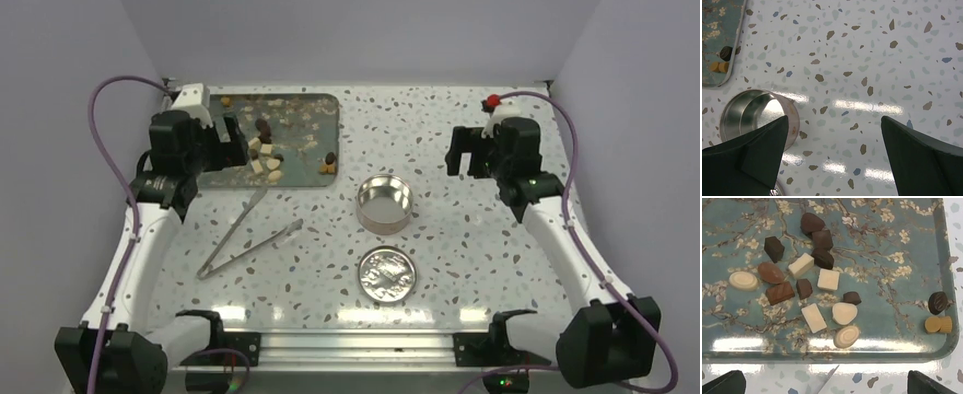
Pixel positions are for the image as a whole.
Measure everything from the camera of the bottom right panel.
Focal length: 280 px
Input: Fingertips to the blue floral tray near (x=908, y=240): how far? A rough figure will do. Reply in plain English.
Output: Straight-line range from the fingertips to the blue floral tray near (x=908, y=240): 36 centimetres.
